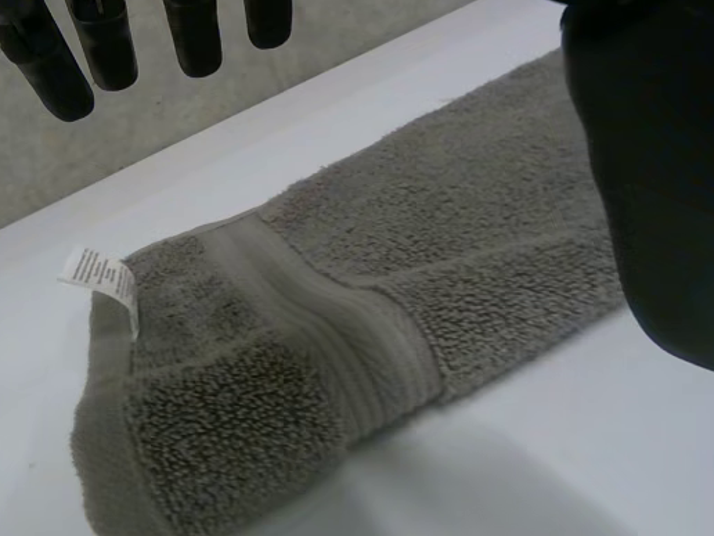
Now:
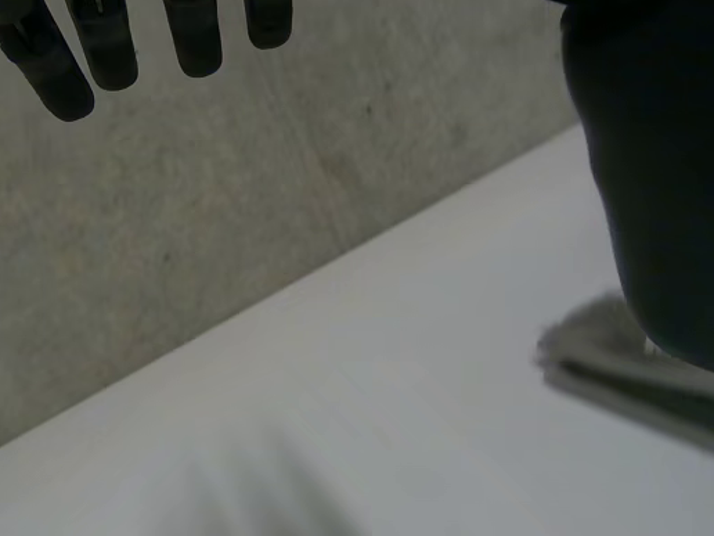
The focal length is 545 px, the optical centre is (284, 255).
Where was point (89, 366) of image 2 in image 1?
[15, 189]
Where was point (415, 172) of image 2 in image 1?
[361, 9]
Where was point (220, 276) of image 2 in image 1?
[152, 104]
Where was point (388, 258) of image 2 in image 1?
[324, 91]
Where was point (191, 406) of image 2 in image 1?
[116, 218]
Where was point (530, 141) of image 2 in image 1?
out of view
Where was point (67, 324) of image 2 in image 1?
out of view
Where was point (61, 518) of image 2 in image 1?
out of view
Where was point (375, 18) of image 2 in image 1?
out of view
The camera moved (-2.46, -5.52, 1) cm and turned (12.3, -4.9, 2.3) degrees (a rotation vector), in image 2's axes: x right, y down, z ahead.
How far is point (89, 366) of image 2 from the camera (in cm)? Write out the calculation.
In image 1: (15, 189)
Lens distortion: small
Without the rotation = (15, 189) rotated by (-12.3, 4.9, -2.3) degrees = (71, 316)
Parallax in y = 316 - 366 = -50 px
Pixels from centre = 316 - 255 = 61 px
Depth = (focal length * move down - pixels from centre * move ahead) / parallax = (545 * (-5.52) - 61 * 1) / (-50) = (-3008.4 - 61) / (-50) = -3069.4 / (-50) = 61.4 cm
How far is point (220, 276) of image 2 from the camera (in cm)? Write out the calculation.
In image 1: (152, 104)
Lens distortion: small
Without the rotation = (152, 104) rotated by (-12.3, 4.9, -2.3) degrees = (201, 230)
Parallax in y = 230 - 276 = -46 px
Pixels from centre = 230 - 255 = -25 px
Depth = (focal length * move down - pixels from centre * move ahead) / parallax = (545 * (-5.52) - (-25) * 1) / (-46) = (-3008.4 - (-25)) / (-46) = -2983.4 / (-46) = 64.9 cm
